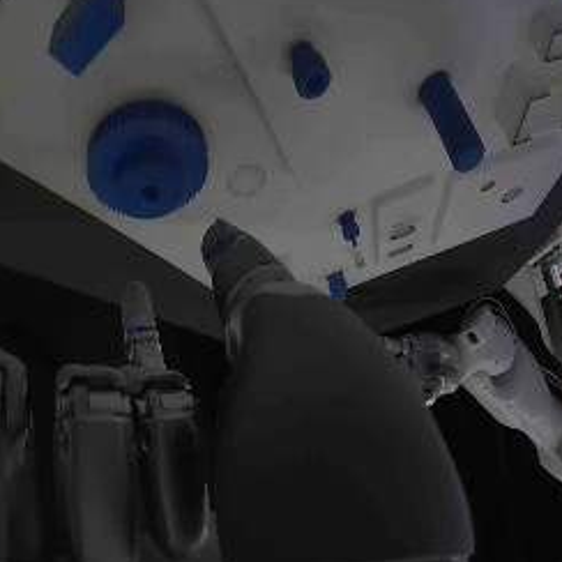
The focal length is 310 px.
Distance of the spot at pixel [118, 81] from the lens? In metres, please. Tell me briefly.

The camera sees the spot at pixel [118, 81] at a depth of 0.110 metres.

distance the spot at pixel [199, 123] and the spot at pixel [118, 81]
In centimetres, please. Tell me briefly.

The spot at pixel [199, 123] and the spot at pixel [118, 81] are 4.3 centimetres apart.

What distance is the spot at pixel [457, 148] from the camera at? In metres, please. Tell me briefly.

The range from the camera to the spot at pixel [457, 148] is 0.127 metres.

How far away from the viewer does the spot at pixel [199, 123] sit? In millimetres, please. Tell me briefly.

Looking through the camera, the spot at pixel [199, 123] is about 144 millimetres away.

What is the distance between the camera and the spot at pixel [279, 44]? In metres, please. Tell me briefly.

The distance between the lens and the spot at pixel [279, 44] is 0.108 metres.

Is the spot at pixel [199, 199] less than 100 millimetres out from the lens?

no

